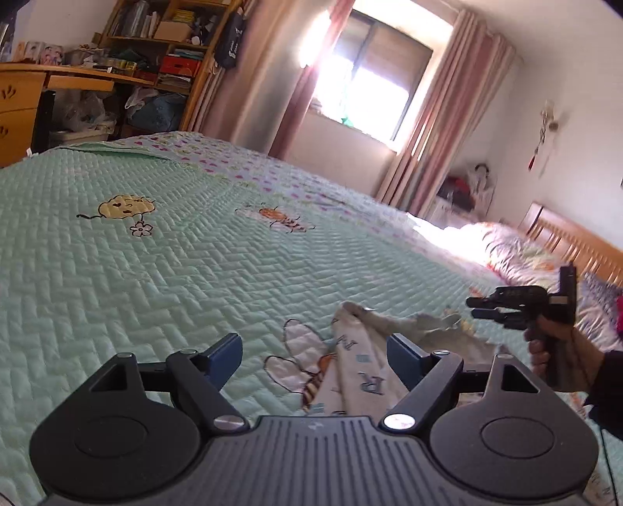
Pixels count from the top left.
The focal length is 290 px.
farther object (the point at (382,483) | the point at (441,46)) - The point at (441,46)
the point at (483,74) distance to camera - 1.8 m
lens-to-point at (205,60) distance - 1.4 m
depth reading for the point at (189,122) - 1.7 m
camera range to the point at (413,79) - 2.4 m
